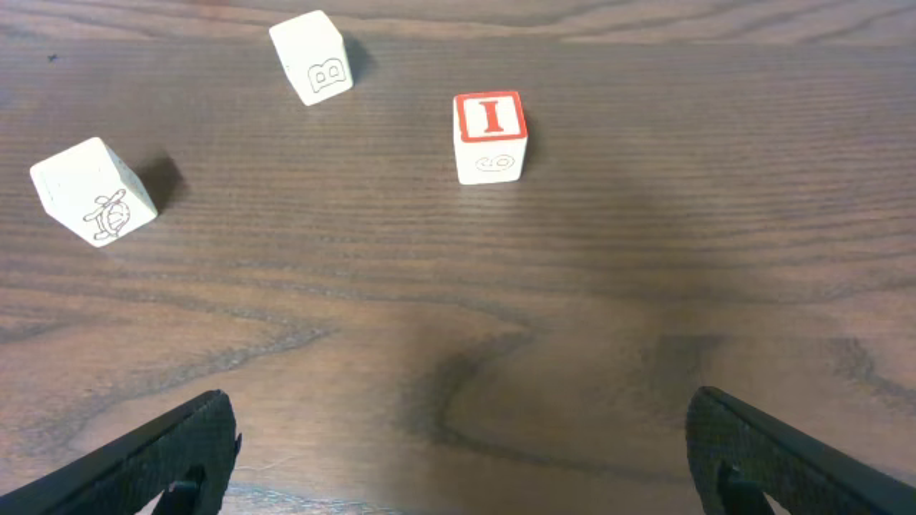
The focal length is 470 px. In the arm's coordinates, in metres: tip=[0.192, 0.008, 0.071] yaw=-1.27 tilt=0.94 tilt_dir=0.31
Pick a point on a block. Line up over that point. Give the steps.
Block: at (90, 190)
Going straight down, the gripper lands at: (456, 465)
Offset right in the picture ≈ -0.151 m
Offset up in the picture ≈ 0.100 m
Picture right, in the arm's axes = (cos(yaw), sin(yaw)) = (cos(-1.27), sin(-1.27)) = (0.296, -0.955)
Picture up, in the arm's axes = (-sin(yaw), cos(yaw)) = (0.955, 0.296)
Move = offset right × picture right + offset up × picture up = -0.151 × (0.296, -0.955) + 0.100 × (0.955, 0.296) = (0.051, 0.174) m
Goal = tip + move = (0.192, 0.008) + (0.051, 0.174) = (0.243, 0.182) m
Distance to move = √(0.051² + 0.174²) = 0.181 m
Lined up to begin with (within 0.02 m)? 0.181 ≥ 0.02, so no
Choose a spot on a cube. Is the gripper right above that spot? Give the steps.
Cube: at (307, 37)
Going straight down, the gripper lands at: (456, 465)
Offset right in the picture ≈ -0.075 m
Offset up in the picture ≈ 0.192 m
Picture right, in the arm's axes = (cos(yaw), sin(yaw)) = (cos(-1.27), sin(-1.27)) = (0.296, -0.955)
Picture up, in the arm's axes = (-sin(yaw), cos(yaw)) = (0.955, 0.296)
Move = offset right × picture right + offset up × picture up = -0.075 × (0.296, -0.955) + 0.192 × (0.955, 0.296) = (0.161, 0.128) m
Goal = tip + move = (0.192, 0.008) + (0.161, 0.128) = (0.353, 0.136) m
Distance to move = √(0.161² + 0.128²) = 0.206 m
Lined up (within 0.02 m)? 0.206 ≥ 0.02, so no
